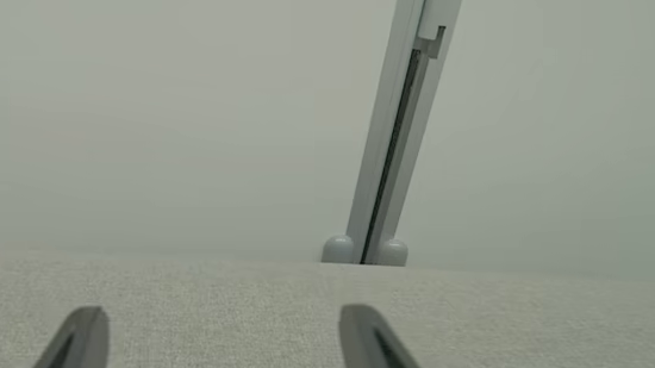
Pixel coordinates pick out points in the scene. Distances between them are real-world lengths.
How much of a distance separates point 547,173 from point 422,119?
18.9 cm

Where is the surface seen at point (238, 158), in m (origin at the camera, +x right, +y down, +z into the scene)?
(-0.107, -0.030, 0.714)

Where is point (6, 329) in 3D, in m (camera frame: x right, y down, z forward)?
(-0.172, 0.076, 0.285)

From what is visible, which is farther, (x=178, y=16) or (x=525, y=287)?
(x=178, y=16)

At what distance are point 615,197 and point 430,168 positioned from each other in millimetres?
264

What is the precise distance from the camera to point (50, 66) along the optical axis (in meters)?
0.63

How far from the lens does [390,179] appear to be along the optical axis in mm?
777

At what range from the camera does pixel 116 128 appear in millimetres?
668

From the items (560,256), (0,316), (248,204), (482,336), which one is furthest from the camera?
(560,256)

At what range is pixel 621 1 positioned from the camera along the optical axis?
740mm

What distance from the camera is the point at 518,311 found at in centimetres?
40.7

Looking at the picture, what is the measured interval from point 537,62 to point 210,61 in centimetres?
38.0

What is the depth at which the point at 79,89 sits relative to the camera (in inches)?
25.40

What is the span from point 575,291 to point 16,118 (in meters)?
0.59

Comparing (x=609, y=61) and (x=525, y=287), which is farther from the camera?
(x=609, y=61)

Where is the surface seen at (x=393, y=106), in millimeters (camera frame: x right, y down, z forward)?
(77, -90, 737)

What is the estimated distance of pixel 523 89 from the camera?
756 mm

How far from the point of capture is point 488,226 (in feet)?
2.69

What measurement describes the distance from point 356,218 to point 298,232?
78mm

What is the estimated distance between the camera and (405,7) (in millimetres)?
696

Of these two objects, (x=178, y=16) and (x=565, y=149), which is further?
(x=565, y=149)

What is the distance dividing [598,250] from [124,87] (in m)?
0.67

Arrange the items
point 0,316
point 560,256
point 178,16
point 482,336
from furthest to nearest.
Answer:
1. point 560,256
2. point 178,16
3. point 482,336
4. point 0,316
